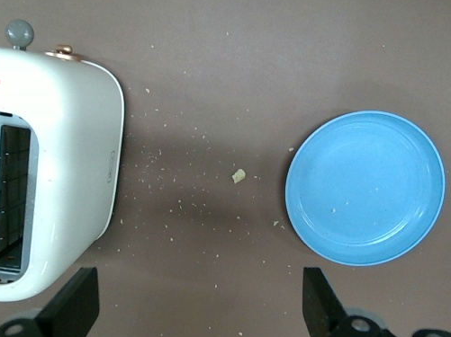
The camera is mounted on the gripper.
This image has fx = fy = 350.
<question>What's the distance from my viewpoint to the blue plate?
a) 25.7 cm b) 14.7 cm c) 8.4 cm d) 45.0 cm</question>
<answer>d)</answer>
<question>Range to the toaster?
a) 28.0 cm b) 55.2 cm c) 108.9 cm d) 215.0 cm</question>
<answer>a)</answer>
<question>I need the width of the blue plate.
a) 44.6 cm b) 19.8 cm c) 13.2 cm d) 29.8 cm</question>
<answer>b)</answer>
